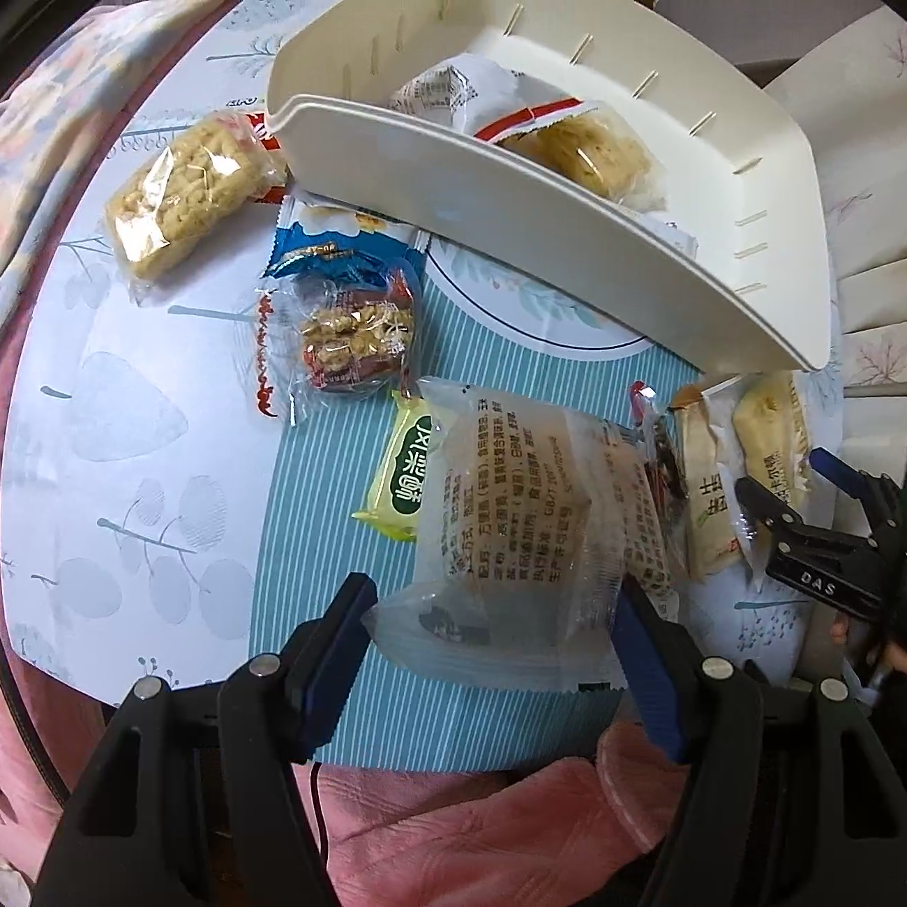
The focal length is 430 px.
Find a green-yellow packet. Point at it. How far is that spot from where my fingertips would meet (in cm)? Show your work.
Where the fingertips would meet: at (485, 585), depth ≈ 13.1 cm
Green-yellow packet: at (412, 467), depth ≈ 20.9 cm
Ahead = object depth - fingertip depth = 20.9 - 13.1 = 7.8 cm
Right of the fingertips ≈ -3.6 cm
Down from the fingertips ≈ -3.7 cm
Straight-line distance = sqrt(ahead^2 + right^2 + down^2) = sqrt(7.8^2 + (-3.6)^2 + (-3.7)^2) = 9.4 cm
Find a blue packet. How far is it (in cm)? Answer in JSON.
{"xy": [335, 252], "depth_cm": 18.5}
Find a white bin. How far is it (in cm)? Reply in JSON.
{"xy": [558, 208], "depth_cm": 16.4}
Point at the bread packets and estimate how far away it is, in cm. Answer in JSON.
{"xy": [767, 433], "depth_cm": 24.9}
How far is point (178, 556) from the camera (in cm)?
18.3
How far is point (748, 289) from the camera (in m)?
0.24
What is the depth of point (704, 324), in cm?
20.7
